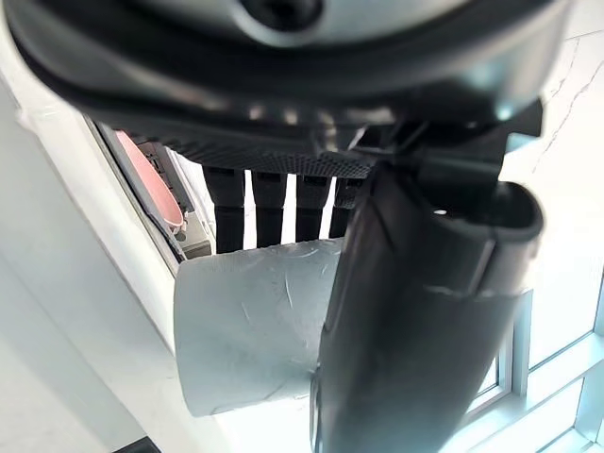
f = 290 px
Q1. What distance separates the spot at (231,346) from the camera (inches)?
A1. 4.3

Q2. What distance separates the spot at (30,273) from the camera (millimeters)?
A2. 147

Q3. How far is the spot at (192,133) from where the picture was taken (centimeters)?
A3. 6.0

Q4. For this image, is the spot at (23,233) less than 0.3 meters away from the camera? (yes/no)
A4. yes

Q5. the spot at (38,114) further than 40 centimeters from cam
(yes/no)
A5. no

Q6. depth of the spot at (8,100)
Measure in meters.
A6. 0.147

